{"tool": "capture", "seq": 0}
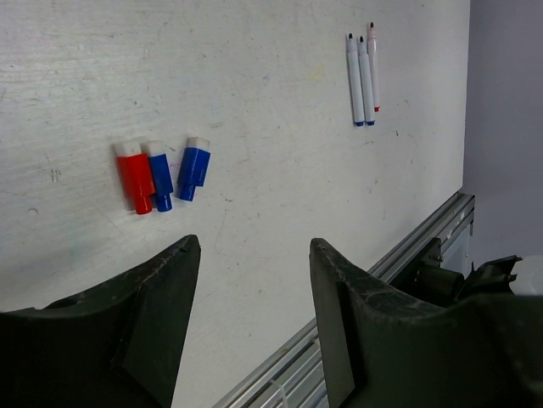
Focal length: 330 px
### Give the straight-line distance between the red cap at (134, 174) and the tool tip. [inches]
about 3.1 in

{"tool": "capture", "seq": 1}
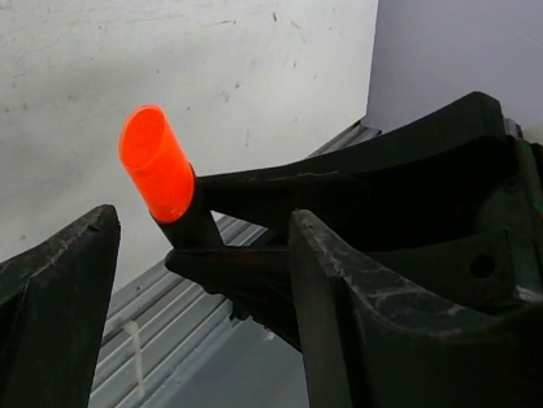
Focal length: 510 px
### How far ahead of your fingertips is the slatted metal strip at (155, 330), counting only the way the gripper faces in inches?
about 2.4 in

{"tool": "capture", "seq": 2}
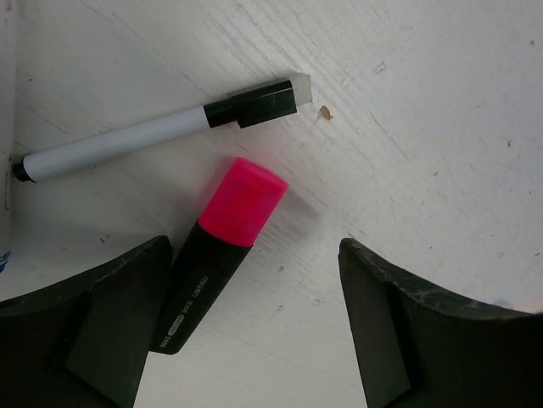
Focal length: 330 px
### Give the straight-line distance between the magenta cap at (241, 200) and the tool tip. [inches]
about 1.0 in

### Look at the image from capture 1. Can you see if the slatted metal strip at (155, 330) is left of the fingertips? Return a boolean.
true

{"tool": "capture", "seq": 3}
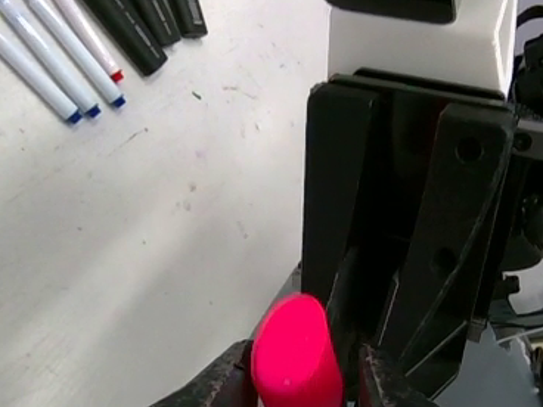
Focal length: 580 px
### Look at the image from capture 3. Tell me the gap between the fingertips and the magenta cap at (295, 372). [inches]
about 1.1 in

